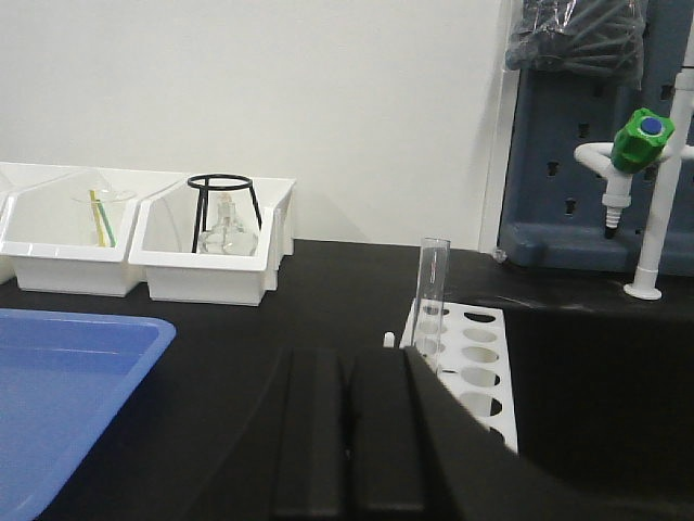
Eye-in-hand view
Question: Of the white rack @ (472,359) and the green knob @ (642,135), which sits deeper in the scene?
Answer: The green knob lies farther out.

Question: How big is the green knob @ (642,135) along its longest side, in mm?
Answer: That's around 58 millimetres.

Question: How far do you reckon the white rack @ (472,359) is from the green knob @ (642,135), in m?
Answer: Around 0.265 metres, point to point.

